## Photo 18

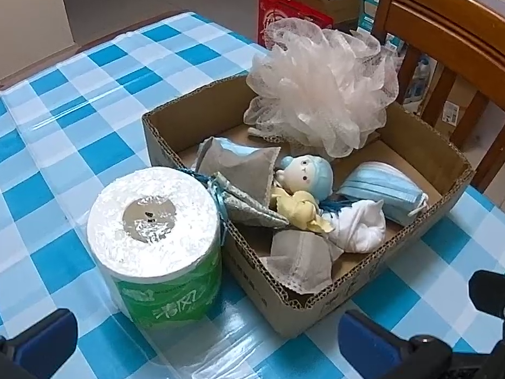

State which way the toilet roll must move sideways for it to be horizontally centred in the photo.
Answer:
right
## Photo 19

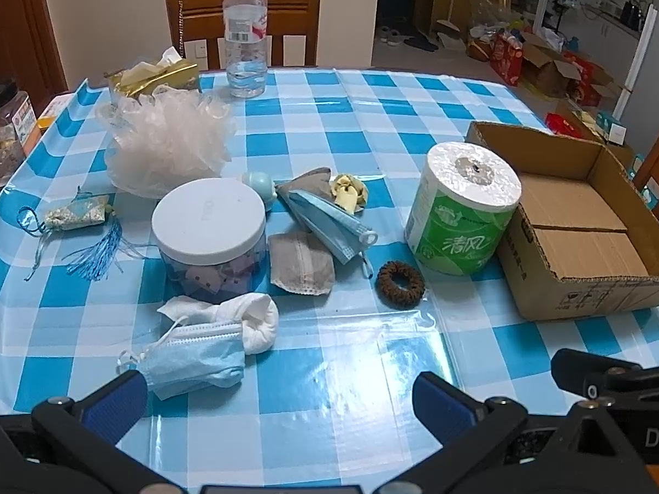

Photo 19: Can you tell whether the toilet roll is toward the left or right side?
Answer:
right
